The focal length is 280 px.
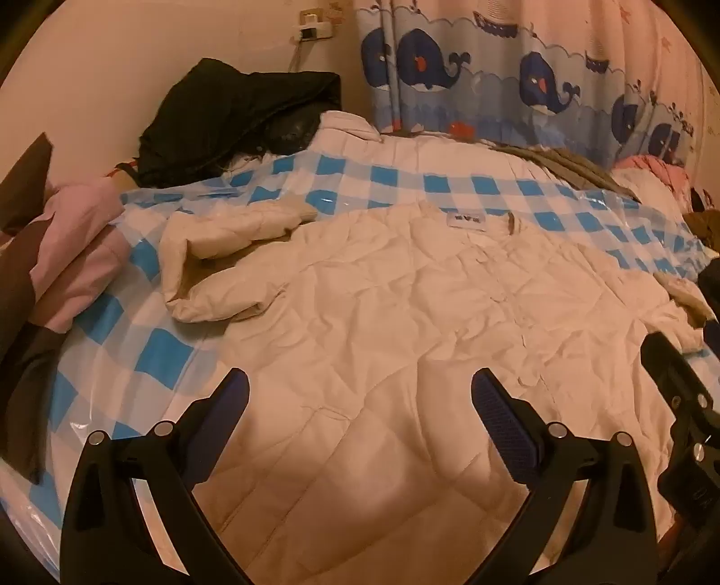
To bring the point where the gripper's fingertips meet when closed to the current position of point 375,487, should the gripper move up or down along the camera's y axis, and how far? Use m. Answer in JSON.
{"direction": "down", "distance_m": 0.082}

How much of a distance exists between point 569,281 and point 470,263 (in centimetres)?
14.0

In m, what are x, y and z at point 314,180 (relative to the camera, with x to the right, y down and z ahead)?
(-0.082, -0.212, 0.488)

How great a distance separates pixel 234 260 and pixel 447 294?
23.5cm

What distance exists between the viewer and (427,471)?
14.3 centimetres

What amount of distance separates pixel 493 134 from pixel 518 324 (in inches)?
32.56

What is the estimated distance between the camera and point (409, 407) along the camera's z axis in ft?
0.58

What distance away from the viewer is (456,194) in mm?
498

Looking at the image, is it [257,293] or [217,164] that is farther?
[217,164]

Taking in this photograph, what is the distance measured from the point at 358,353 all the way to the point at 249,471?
0.398 feet

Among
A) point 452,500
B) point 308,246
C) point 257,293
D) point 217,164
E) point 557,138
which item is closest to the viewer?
point 452,500

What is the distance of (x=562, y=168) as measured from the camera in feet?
1.70

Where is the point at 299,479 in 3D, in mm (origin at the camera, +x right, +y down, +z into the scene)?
(-37, 117, 145)

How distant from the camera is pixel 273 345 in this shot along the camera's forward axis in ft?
0.72

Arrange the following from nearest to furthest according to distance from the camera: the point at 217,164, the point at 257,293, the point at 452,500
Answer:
the point at 452,500 → the point at 257,293 → the point at 217,164

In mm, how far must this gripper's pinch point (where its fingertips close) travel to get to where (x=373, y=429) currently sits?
68

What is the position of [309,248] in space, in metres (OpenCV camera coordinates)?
(-0.059, -0.055, 0.330)

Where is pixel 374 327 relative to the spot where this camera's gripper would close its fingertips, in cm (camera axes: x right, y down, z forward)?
(1.4, -0.7, 9.8)

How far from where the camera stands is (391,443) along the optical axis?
160mm

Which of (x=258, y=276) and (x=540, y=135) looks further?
(x=540, y=135)

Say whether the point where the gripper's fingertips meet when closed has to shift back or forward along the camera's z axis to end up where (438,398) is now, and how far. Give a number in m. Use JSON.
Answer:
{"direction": "forward", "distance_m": 0.049}

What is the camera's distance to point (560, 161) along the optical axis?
0.54 m

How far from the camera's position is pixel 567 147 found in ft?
1.98

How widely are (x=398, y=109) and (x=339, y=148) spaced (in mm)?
343

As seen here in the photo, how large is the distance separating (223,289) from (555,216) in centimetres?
55.4

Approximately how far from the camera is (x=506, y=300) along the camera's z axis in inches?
10.16
